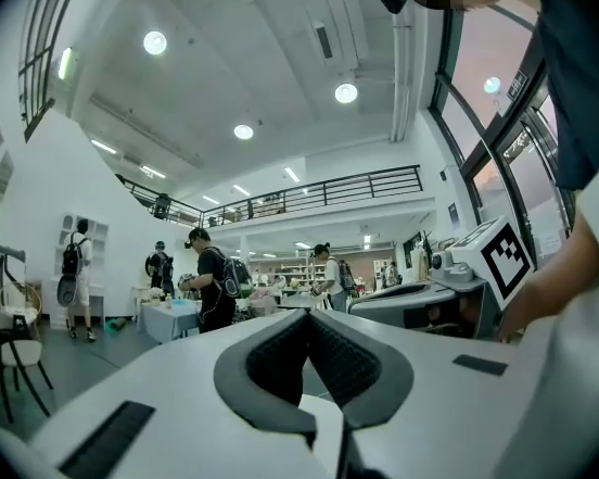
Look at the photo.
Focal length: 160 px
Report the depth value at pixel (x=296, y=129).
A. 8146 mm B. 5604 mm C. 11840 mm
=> B. 5604 mm
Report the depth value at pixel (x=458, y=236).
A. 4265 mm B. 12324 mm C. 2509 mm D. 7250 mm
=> C. 2509 mm
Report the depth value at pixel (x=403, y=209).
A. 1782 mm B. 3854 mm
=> B. 3854 mm
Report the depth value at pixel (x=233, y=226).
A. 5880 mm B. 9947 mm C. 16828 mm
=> A. 5880 mm
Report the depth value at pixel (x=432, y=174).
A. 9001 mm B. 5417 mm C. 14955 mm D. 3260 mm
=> D. 3260 mm
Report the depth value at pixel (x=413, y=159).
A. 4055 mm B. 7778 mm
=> A. 4055 mm
